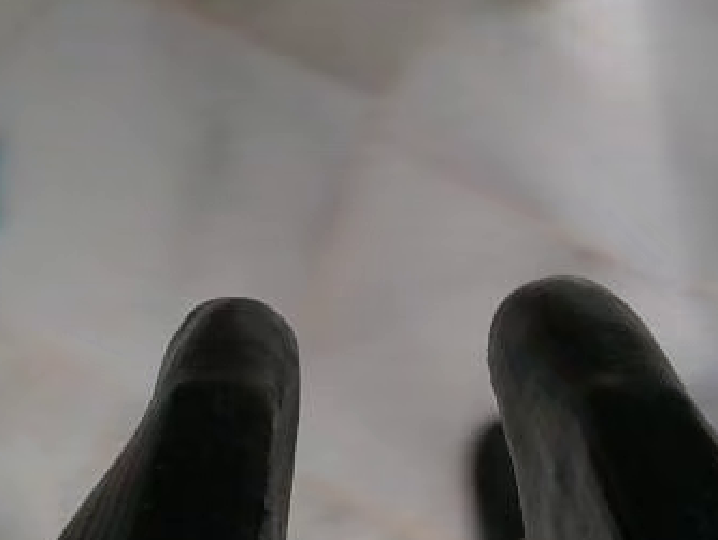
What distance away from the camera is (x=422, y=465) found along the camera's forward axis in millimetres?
617

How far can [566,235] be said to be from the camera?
25.34 inches

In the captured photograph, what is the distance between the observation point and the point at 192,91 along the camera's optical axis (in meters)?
0.71

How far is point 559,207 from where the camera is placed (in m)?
0.65

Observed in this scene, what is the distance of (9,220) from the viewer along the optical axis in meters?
0.67

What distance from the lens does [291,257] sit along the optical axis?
2.120 ft

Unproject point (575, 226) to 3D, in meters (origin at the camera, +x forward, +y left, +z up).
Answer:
(0.645, -0.157, 0.031)

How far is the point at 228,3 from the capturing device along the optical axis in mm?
725

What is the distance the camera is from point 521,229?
25.33 inches

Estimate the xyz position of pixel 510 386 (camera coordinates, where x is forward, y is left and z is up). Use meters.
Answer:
(0.099, -0.017, -0.013)

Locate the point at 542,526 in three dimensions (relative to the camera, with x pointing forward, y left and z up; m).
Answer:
(0.086, -0.018, -0.025)

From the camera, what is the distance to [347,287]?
637 millimetres
